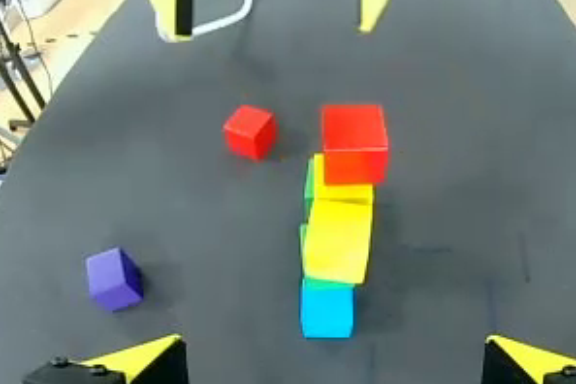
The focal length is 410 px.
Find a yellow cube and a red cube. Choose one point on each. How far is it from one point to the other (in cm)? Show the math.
Yellow cube: pixel (340, 227), depth ≈ 19.7 cm
Red cube: pixel (357, 140), depth ≈ 19.1 cm
Difference in the image plane ≈ 4.2 cm
Depth difference = 19.7 - 19.1 = 0.6 cm
Total distance = sqrt(difference in the image plane^2 + depth difference^2) = sqrt(4.2^2 + 0.6^2) = 4.2 cm
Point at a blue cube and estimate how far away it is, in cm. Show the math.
Location: (326, 305)
Edges: (301, 308), (353, 308)
Size in the image = 353 - 301 = 52 px
True size ≈ 3.1 cm
Depth = focal length * true size / size in the image = 410 * 3.1 / 52 = 24.4 cm
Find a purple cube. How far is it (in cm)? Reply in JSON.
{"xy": [115, 286], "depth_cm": 23.2}
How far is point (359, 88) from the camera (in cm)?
39.0
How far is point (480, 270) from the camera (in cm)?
28.2
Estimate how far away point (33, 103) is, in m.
1.475
